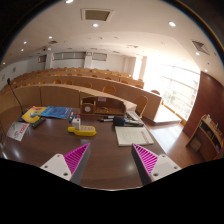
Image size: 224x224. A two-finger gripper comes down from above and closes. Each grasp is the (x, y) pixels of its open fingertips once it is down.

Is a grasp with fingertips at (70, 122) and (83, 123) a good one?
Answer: Yes

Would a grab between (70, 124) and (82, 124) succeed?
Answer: Yes

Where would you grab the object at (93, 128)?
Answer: [[71, 123], [81, 123]]

